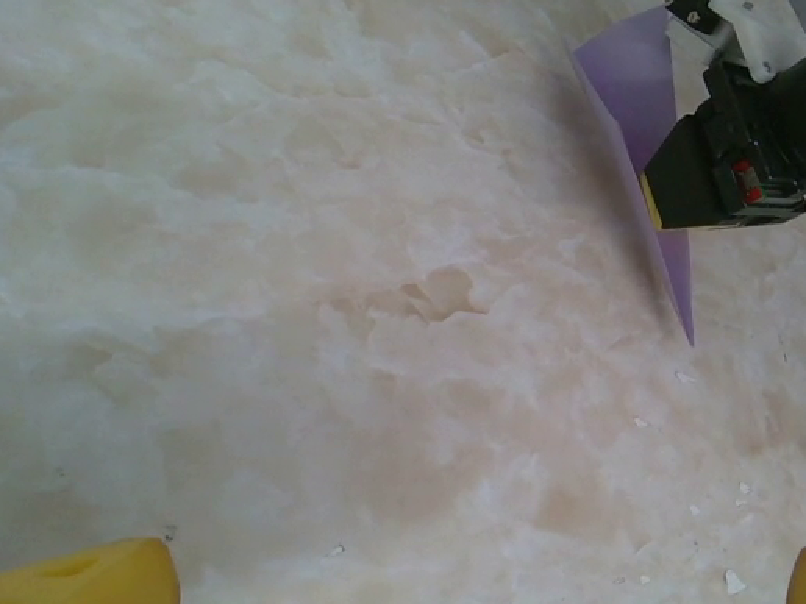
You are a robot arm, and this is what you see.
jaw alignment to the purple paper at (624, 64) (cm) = right 8.5 / up 6.5
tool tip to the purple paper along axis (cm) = 33.6
